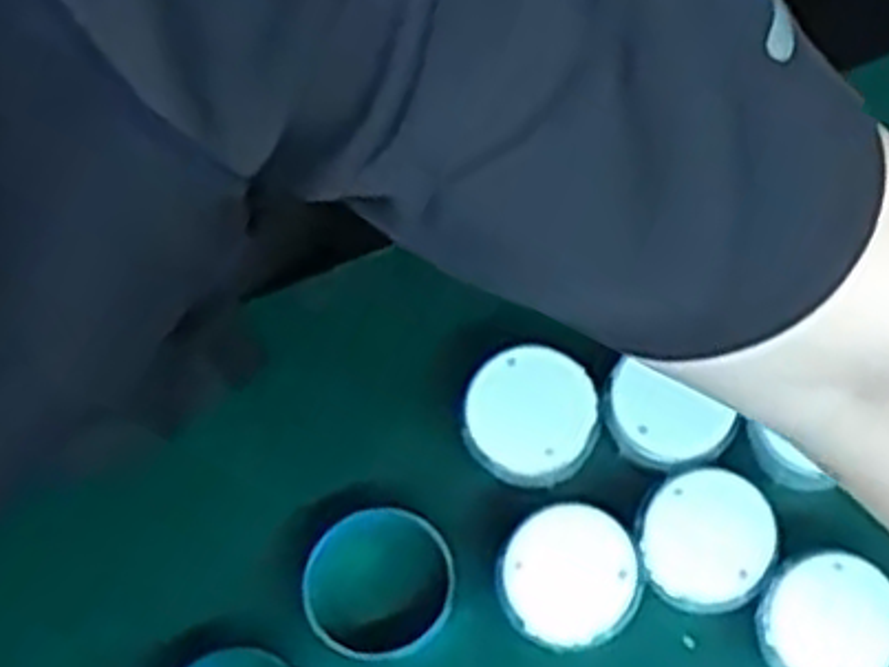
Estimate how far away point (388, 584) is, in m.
0.64
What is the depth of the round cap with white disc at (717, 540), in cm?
65.9
